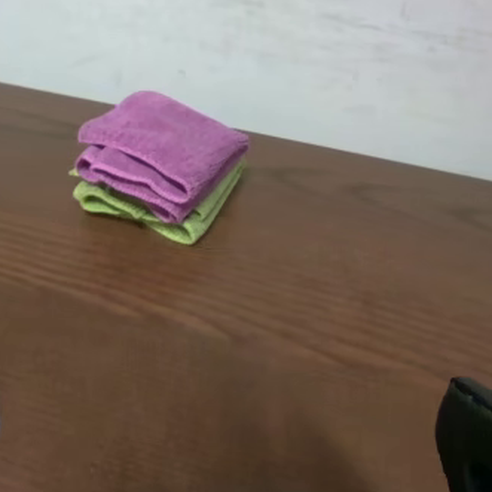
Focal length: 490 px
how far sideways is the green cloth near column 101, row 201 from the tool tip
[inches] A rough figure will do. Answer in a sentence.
Laterally, the green cloth near column 101, row 201 lies away from the gripper tips by 4 inches left.
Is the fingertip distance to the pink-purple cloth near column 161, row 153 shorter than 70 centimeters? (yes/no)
yes
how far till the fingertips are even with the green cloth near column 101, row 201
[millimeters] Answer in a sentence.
The fingertips would come level with the green cloth near column 101, row 201 after a forward move of 310 millimeters.
